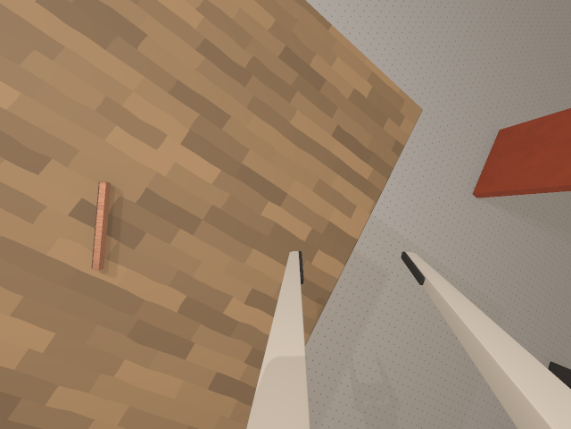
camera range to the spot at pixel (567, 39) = 159 centimetres
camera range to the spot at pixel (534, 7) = 149 centimetres
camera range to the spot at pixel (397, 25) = 116 centimetres
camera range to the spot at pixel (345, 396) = 104 centimetres
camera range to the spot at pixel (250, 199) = 22 centimetres
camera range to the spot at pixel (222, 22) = 22 centimetres
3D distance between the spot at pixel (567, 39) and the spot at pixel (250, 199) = 262 centimetres
